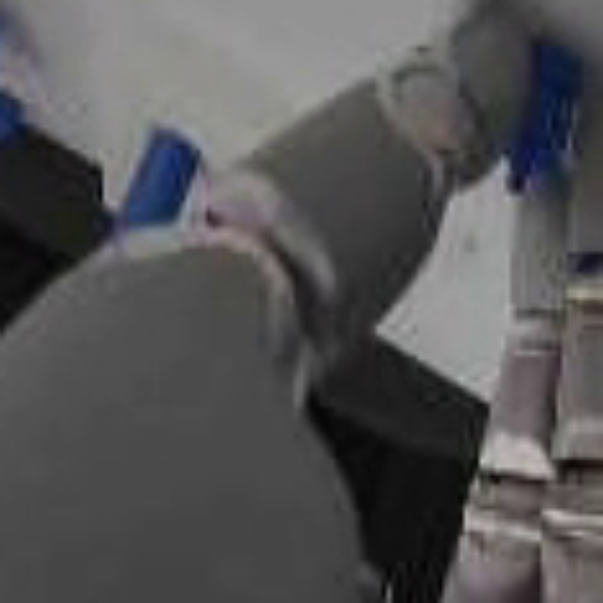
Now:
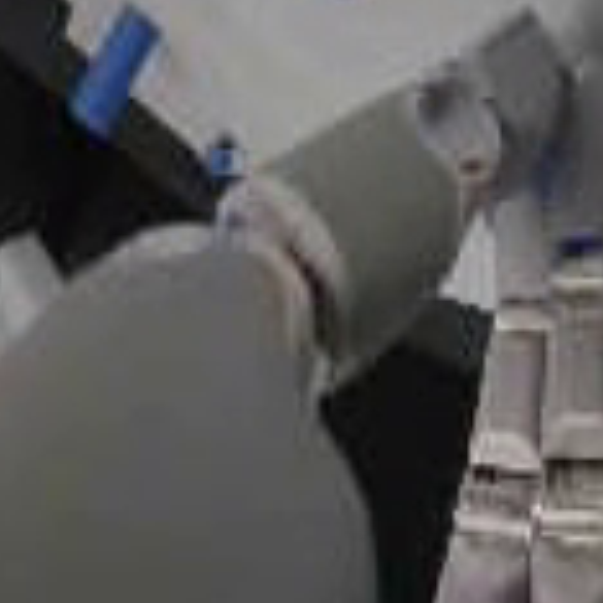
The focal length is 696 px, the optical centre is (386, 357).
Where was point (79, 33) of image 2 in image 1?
[111, 193]
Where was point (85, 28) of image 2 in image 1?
[115, 184]
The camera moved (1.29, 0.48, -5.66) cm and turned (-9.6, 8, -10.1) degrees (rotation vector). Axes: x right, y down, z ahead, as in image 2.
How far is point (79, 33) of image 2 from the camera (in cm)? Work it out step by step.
In image 1: (111, 193)
Lens distortion: too large to triangulate
Estimated depth: about 30.0 cm
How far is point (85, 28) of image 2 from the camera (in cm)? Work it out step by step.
In image 1: (115, 184)
Lens distortion: too large to triangulate
Estimated depth: about 29.3 cm
